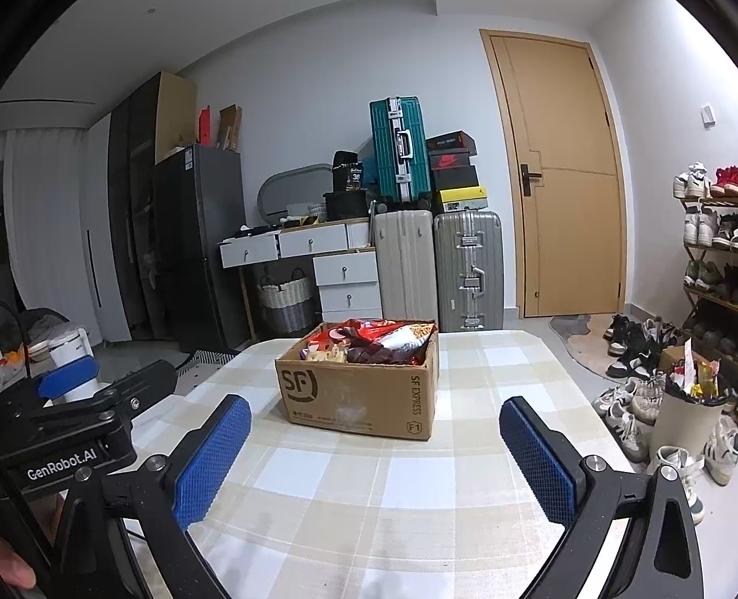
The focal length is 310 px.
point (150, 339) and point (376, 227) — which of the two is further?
point (150, 339)

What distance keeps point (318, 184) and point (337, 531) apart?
2050mm

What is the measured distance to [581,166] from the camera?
1.629 m

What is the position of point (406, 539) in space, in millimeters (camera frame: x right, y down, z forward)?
(31, 202, 196)

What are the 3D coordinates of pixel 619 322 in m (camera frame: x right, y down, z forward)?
(1.497, 0.113, 1.363)

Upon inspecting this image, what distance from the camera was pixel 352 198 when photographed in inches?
64.35

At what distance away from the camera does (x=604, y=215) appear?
5.449ft

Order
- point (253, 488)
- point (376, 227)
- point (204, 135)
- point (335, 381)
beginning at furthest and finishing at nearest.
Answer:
1. point (204, 135)
2. point (376, 227)
3. point (335, 381)
4. point (253, 488)

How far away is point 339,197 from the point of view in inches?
64.45

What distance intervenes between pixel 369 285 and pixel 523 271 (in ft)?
3.581

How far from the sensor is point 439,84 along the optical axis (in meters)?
1.710

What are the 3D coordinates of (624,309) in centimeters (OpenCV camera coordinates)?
(196.4, 4.1, 172.8)

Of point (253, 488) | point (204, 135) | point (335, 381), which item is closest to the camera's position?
point (253, 488)

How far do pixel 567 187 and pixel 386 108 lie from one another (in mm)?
1332

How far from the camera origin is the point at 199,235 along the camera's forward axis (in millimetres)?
1735

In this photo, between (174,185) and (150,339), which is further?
(150,339)

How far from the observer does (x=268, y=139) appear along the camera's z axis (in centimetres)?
202.4

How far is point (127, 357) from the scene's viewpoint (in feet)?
6.639

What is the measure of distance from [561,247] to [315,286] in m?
1.686

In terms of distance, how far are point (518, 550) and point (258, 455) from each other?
30.6 centimetres

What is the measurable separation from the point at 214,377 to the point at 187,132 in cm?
242.9

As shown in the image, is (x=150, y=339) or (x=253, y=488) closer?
(x=253, y=488)

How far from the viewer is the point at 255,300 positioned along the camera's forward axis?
2.001 metres
